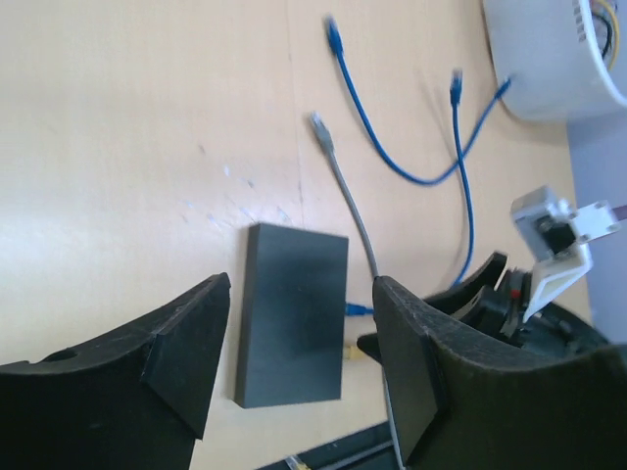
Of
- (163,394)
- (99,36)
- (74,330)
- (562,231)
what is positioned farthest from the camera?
(99,36)

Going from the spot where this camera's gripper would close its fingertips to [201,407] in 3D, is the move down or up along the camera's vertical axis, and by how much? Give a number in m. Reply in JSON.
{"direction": "down", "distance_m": 0.036}

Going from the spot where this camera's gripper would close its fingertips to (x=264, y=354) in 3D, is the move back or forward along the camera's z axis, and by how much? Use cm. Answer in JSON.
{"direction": "forward", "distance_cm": 17.7}

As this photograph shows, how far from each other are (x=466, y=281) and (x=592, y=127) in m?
0.622

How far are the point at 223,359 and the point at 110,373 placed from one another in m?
0.281

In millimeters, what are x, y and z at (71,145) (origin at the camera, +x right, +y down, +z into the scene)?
(-186, -72, 287)

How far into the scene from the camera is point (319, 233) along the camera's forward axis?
370mm

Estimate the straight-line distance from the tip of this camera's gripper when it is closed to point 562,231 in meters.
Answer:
0.164

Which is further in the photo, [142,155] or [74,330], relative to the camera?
[142,155]

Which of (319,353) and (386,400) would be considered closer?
(319,353)

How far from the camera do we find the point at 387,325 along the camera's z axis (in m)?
0.126

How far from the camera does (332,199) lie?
413 millimetres

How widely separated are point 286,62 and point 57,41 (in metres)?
0.202

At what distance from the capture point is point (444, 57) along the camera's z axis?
0.542m

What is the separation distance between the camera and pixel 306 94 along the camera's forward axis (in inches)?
16.04

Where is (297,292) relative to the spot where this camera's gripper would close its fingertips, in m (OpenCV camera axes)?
(-0.011, 0.031, 0.201)

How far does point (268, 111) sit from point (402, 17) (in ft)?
0.860

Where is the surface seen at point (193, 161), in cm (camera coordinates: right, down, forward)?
(-10.8, -7.0, 33.6)

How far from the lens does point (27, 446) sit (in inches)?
2.09

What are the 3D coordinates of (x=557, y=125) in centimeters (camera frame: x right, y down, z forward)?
(45.0, -21.3, 70.6)

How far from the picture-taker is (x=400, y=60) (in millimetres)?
492

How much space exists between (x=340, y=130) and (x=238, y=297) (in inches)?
8.47

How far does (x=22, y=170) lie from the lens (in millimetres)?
270

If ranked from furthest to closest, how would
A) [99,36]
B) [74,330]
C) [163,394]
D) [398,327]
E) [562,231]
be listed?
1. [99,36]
2. [74,330]
3. [562,231]
4. [398,327]
5. [163,394]

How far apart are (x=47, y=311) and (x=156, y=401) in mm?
240

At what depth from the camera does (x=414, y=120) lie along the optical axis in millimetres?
494

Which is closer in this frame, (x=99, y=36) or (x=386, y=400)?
(x=99, y=36)
